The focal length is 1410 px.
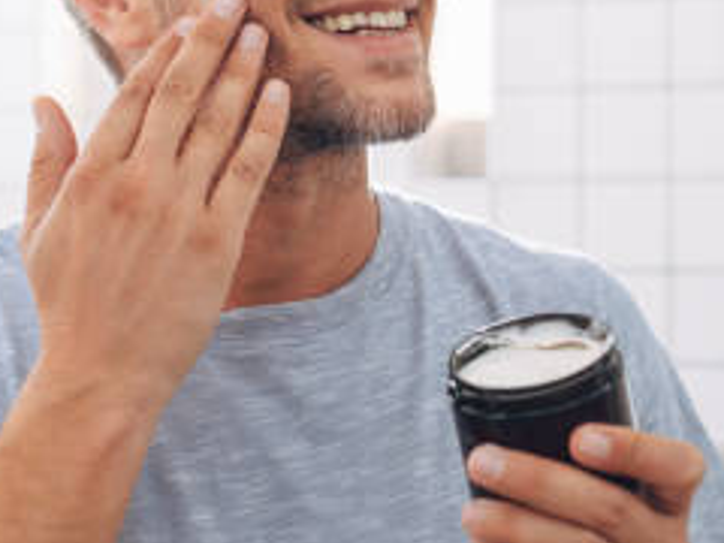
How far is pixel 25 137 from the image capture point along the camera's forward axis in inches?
101

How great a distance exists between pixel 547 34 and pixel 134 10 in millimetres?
1274

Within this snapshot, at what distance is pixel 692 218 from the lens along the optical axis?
2.16m

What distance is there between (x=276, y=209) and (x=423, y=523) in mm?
242

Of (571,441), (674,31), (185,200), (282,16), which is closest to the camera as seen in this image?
(571,441)

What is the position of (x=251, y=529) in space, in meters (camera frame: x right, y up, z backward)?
(-0.07, -0.16, -0.90)

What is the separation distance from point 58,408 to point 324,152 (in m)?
0.30

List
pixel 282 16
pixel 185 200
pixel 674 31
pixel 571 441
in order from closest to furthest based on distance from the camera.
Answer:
1. pixel 571 441
2. pixel 185 200
3. pixel 282 16
4. pixel 674 31

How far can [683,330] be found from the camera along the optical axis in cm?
217

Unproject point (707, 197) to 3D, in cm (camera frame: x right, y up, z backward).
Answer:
(53, 11, -215)

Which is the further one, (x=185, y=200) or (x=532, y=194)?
(x=532, y=194)

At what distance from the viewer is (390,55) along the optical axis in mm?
971

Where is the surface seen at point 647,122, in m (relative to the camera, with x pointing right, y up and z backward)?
(0.45, 0.23, -2.18)

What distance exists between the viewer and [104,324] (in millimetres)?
775

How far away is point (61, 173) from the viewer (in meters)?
0.86

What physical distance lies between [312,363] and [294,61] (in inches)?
8.1

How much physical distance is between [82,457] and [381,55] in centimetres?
36

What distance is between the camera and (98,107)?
269cm

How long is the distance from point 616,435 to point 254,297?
1.35 ft

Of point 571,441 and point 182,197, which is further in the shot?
point 182,197

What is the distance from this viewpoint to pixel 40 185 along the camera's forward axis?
0.86 m

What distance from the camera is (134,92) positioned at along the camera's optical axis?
82 centimetres

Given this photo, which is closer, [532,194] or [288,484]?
[288,484]
